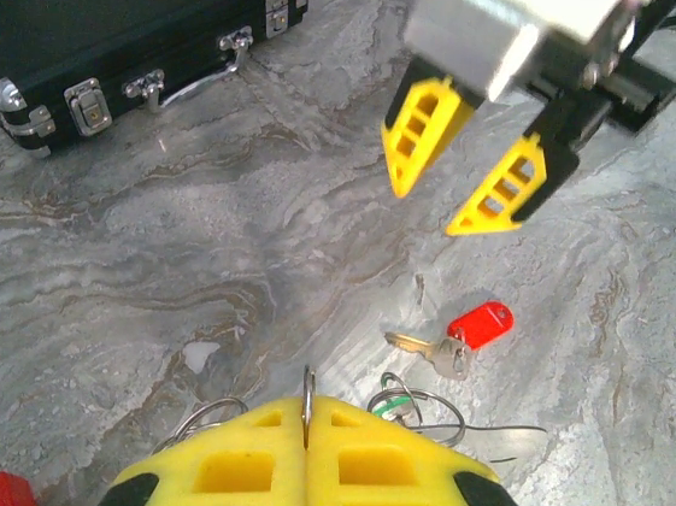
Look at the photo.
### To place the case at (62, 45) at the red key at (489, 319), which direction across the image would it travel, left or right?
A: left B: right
B

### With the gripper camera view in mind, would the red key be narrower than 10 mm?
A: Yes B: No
B

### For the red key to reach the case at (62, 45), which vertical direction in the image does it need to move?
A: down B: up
B

